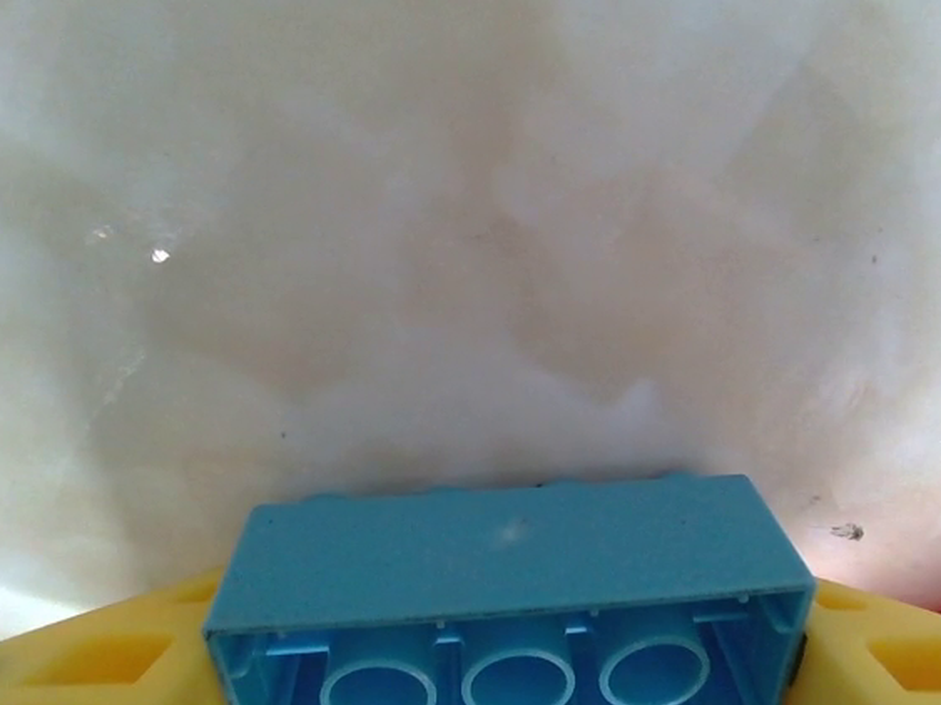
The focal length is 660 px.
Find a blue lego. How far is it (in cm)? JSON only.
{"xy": [463, 645], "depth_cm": 7.6}
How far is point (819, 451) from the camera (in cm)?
9.3
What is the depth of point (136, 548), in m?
0.088
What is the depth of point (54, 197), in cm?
6.7
